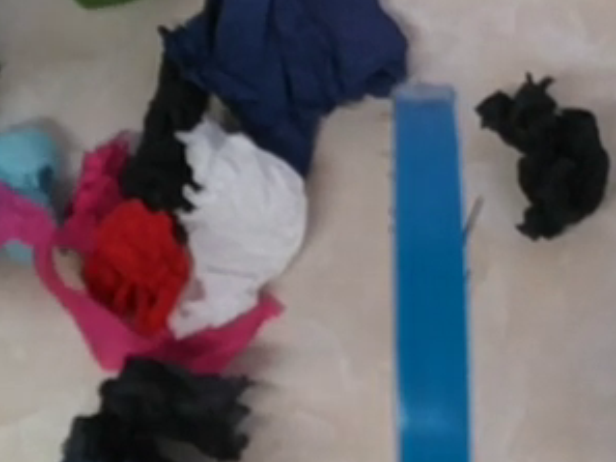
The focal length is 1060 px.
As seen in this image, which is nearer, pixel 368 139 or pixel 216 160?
pixel 216 160

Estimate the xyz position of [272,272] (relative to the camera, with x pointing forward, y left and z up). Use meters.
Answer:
(0.295, 0.010, -0.011)

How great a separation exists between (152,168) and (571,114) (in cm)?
11.7

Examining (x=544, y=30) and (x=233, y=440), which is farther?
(x=544, y=30)

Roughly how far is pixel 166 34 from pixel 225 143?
0.05 meters

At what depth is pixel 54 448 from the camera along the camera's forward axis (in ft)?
0.96

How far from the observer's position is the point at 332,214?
1.003 ft

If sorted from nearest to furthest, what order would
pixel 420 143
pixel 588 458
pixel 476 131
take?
pixel 420 143, pixel 588 458, pixel 476 131

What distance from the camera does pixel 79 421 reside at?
27.5 centimetres

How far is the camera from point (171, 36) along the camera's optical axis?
0.32 meters

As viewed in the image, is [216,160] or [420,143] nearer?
[420,143]

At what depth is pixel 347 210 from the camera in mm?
306

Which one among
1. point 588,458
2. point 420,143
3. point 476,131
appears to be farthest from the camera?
point 476,131

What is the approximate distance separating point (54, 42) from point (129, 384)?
0.412 feet

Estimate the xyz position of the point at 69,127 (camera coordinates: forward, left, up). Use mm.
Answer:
(327, 75, 32)

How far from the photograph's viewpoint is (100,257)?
0.28m

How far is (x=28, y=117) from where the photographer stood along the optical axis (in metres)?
0.33

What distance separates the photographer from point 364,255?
0.30 m

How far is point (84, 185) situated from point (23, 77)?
6.2cm

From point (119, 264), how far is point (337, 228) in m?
0.06

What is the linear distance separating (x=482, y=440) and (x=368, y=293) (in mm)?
52

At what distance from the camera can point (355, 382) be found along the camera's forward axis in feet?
0.95

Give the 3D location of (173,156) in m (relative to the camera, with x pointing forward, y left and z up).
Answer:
(0.297, 0.038, 0.021)
